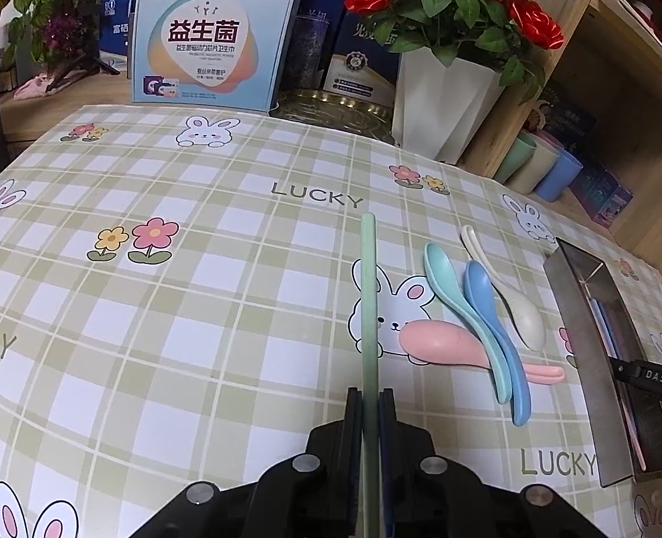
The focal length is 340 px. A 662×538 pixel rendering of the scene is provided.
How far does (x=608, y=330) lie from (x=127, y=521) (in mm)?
477

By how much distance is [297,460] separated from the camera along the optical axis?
0.248 ft

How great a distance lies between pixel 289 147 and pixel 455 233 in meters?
0.221

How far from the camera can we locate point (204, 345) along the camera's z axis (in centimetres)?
20.5

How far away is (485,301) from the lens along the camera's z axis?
269 mm

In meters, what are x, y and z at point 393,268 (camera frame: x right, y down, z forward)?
(0.053, -0.001, 0.292)

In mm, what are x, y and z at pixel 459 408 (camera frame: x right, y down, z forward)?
(87, 95, 210)

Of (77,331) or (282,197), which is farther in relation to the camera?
(282,197)

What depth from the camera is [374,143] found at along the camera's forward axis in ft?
1.522

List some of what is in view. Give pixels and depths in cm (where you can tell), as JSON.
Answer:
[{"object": "tablecloth", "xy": [147, 329], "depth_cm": 20.2}, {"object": "green chopstick", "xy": [369, 295]}]

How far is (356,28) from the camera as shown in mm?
560

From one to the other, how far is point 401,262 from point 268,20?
42.6cm

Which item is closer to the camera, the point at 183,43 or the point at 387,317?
the point at 387,317

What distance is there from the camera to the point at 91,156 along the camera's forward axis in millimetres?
323

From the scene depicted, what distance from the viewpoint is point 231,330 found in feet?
0.712

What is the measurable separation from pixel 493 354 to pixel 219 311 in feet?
0.646

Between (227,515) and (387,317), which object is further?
(387,317)

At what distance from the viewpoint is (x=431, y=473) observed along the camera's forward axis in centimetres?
6.9
